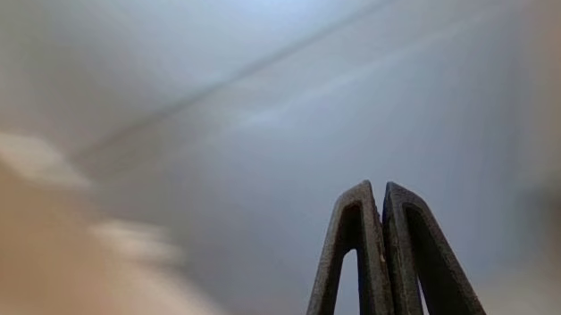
Q1. Give me the depth of the surface at (499, 269). Answer in m. Return JSON.
A1. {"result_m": 1.135}

Q2. Tell me the distance from the camera to the surface at (557, 17). Answer in m. Return JSON.
A2. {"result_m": 0.681}

Q3. What's the depth to the surface at (288, 304) in m? Return JSON.
A3. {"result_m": 1.029}

Q4. Tell me how far into the scene the surface at (298, 256) sits, measured from the camera. Answer in m. Return JSON.
A4. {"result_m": 0.913}

Q5. Please estimate how far the surface at (499, 269) lies from the surface at (298, 256). Answer in m. Return JSON.
A5. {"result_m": 0.483}

Q6. If I drew a straight line from the surface at (557, 17) to the surface at (288, 304), how long would it be in m? Return JSON.
A6. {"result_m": 0.642}

